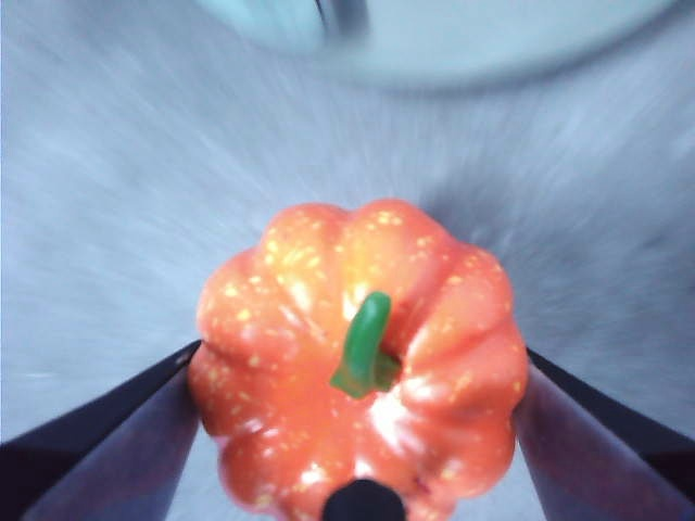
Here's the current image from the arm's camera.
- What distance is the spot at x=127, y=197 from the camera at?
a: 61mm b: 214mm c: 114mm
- b: 214mm
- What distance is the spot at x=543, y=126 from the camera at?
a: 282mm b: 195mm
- b: 195mm
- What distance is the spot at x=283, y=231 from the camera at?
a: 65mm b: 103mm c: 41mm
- b: 103mm
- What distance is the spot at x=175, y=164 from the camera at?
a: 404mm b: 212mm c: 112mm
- b: 212mm
